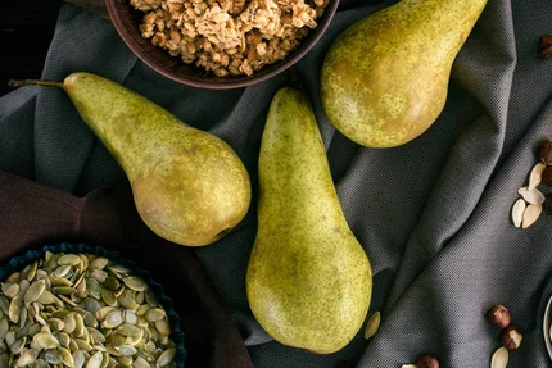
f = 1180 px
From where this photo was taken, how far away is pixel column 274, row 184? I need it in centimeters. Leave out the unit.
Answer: 58.2
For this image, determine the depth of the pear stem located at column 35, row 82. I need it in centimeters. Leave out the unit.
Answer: 58.0
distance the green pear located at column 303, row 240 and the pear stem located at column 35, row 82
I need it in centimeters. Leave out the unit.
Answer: 15.3
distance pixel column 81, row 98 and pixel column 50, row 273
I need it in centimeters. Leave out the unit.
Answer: 8.8
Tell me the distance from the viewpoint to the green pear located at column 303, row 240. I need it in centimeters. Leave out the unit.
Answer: 56.8
